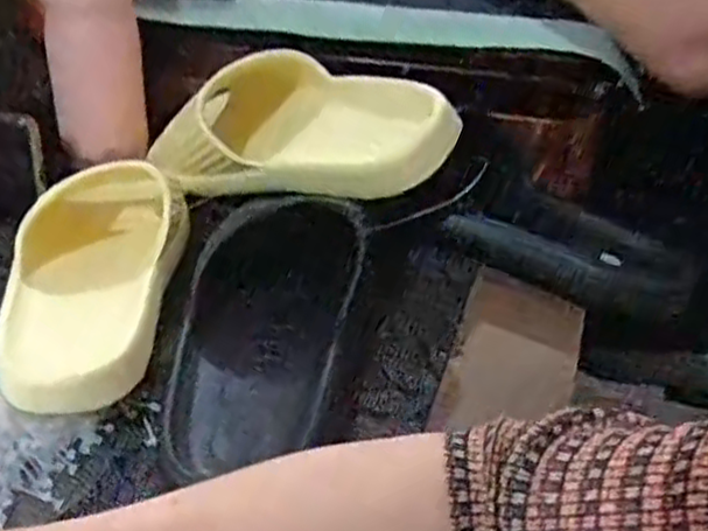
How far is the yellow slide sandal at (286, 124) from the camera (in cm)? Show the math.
Edge pixels: (169, 122), (463, 128)
Real size ~ 19.1 cm
Size in pixels = sqrt((463 - 169)**2 + (128 - 122)**2) = 294 px
Focal length ~ 840 px
Depth = focal length * real size / size in pixels = 840 * 19.1 / 294 = 54.6 cm
